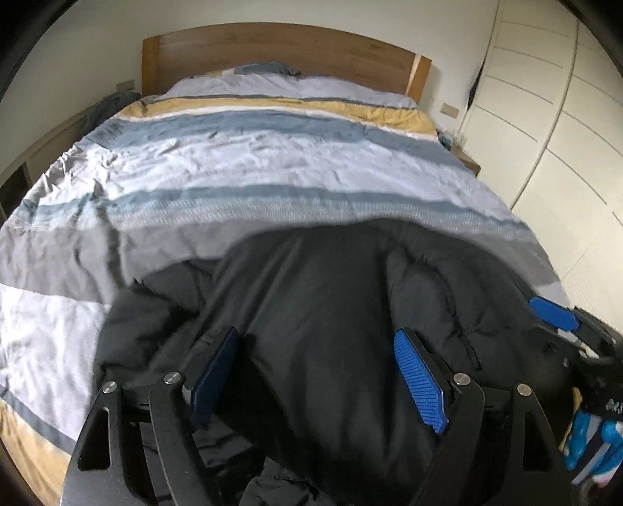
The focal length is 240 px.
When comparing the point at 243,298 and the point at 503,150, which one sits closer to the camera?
the point at 243,298

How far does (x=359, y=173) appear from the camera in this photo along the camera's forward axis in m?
0.538

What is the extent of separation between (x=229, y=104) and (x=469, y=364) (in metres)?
1.169

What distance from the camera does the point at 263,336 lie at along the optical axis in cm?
11.6

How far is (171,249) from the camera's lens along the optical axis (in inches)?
11.66

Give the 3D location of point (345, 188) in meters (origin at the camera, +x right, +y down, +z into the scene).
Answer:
(0.061, -0.160, 0.477)

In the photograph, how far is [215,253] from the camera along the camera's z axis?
11.99 inches

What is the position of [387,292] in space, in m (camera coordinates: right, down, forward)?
(0.044, 0.017, 0.144)

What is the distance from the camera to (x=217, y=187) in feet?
1.343

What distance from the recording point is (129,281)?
0.245 m

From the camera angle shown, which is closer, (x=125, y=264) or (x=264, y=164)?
(x=125, y=264)

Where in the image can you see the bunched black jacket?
(331,311)

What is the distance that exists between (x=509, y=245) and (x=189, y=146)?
0.882 meters

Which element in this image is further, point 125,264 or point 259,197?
point 259,197

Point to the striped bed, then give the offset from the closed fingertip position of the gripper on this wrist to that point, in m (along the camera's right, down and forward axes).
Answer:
(253, 175), offset (-0.127, -0.217, 0.322)

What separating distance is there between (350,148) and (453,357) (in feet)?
2.234

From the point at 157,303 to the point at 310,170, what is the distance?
0.438 meters

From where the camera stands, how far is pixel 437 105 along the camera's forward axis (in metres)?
1.333

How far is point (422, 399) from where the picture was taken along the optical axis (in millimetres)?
74
